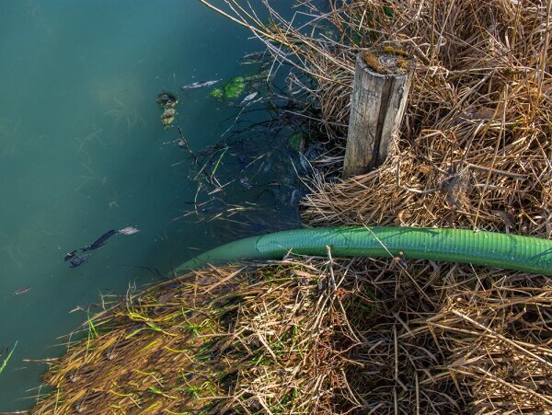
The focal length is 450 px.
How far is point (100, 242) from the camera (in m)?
2.641
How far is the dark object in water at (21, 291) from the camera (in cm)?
253.9
